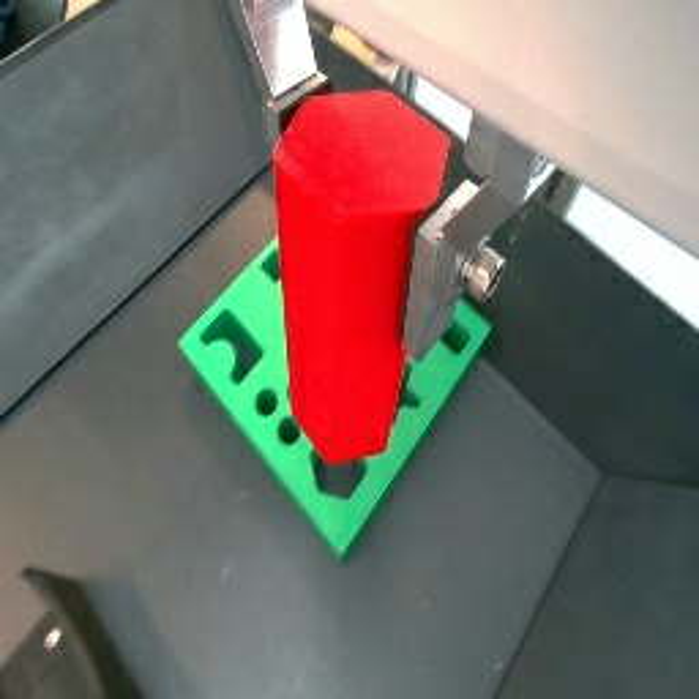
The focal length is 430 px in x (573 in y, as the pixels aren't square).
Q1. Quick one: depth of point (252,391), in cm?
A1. It's roughly 41.5 centimetres from the lens.

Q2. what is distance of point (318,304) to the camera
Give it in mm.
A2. The camera is 139 millimetres from point (318,304).

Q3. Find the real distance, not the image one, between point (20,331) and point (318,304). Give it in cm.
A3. Around 46.1 centimetres.

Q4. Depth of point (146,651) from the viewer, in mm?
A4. It's roughly 378 millimetres from the lens.

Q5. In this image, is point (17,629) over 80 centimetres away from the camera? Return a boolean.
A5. False

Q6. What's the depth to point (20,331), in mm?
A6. Roughly 453 millimetres.

